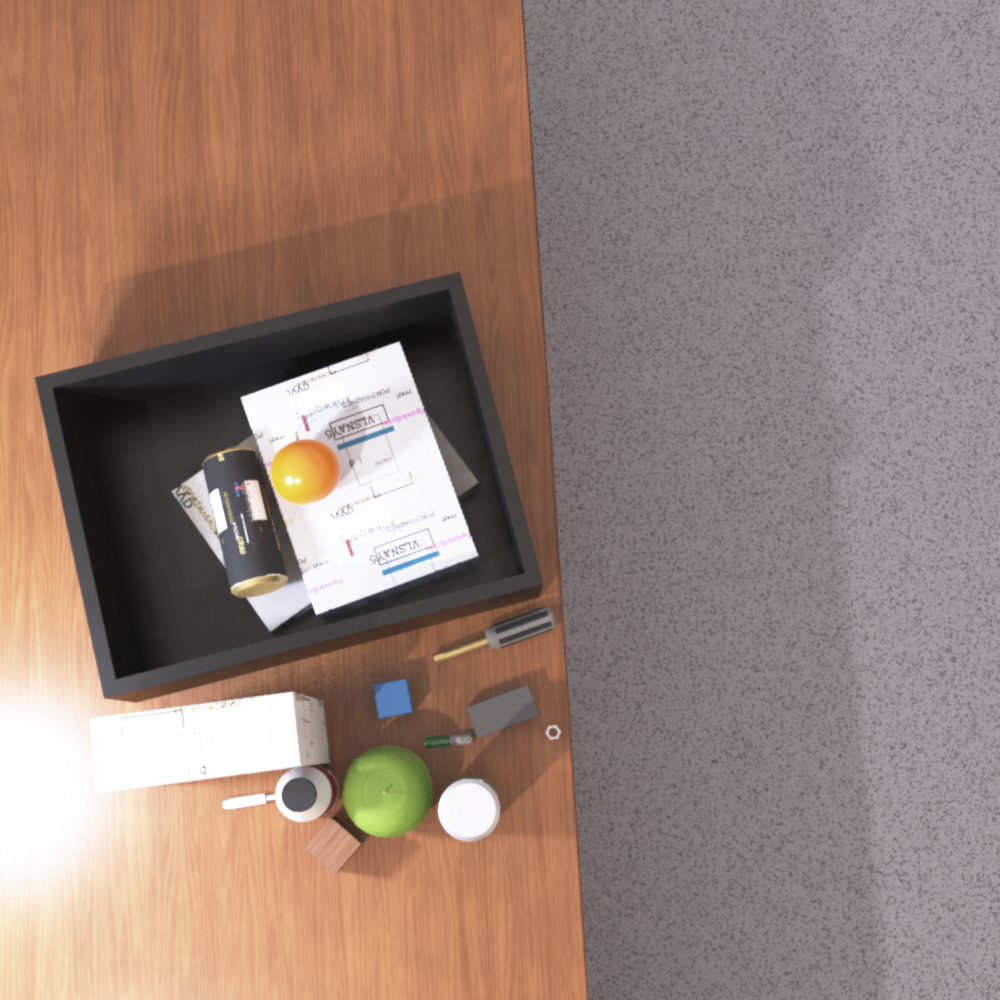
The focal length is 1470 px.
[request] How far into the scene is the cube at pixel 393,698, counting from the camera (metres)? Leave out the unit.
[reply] 1.38
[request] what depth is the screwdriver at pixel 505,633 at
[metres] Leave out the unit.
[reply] 1.40
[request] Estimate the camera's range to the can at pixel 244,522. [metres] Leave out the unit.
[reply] 1.34
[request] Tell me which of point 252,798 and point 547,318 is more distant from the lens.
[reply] point 547,318
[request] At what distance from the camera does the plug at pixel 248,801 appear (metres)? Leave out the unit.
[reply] 1.38
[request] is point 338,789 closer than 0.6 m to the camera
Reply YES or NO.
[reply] NO
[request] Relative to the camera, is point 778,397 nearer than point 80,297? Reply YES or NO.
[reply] NO
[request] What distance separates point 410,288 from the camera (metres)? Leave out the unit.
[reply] 1.35
